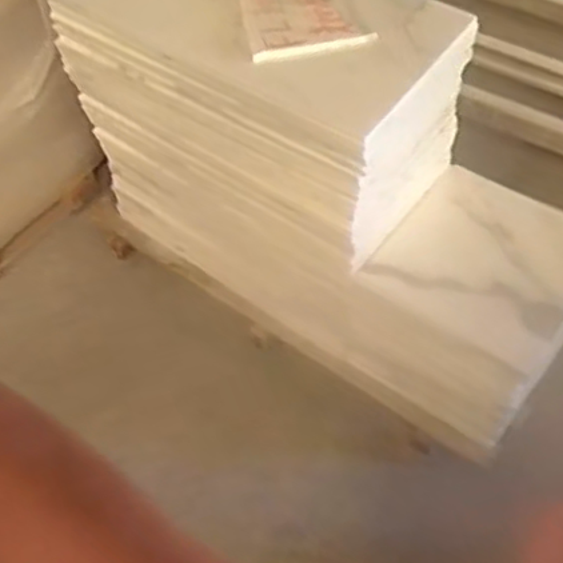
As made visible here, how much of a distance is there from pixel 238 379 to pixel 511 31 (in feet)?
4.471

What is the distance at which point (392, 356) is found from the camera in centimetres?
154.0

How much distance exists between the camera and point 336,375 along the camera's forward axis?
5.441 feet

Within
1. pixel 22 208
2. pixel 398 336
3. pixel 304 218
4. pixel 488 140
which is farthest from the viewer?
pixel 488 140

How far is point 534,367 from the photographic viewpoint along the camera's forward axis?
4.445 ft

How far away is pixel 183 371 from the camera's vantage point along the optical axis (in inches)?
73.05

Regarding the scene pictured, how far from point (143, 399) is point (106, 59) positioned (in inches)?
31.93

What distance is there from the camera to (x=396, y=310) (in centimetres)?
147.3

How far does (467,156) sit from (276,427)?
34.06 inches

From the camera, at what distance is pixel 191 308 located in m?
1.837

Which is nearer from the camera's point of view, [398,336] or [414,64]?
[414,64]

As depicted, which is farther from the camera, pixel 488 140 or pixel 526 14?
pixel 526 14

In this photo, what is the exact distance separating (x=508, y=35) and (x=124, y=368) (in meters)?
1.468

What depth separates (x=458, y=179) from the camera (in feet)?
4.906

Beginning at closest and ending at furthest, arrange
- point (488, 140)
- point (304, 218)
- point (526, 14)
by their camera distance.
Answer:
point (304, 218)
point (488, 140)
point (526, 14)

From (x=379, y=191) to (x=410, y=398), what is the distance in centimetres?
46.3

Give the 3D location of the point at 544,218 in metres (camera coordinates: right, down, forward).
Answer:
(0.462, -0.111, 1.438)

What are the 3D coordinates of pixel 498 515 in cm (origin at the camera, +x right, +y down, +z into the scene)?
(49.1, 52.9, 188.8)

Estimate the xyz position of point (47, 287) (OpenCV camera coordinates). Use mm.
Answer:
(-567, 14, 2010)

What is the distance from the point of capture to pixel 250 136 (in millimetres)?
1307

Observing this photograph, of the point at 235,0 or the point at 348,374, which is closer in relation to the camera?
the point at 235,0

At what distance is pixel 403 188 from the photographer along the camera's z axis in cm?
134.0

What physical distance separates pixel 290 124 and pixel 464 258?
47.9 cm
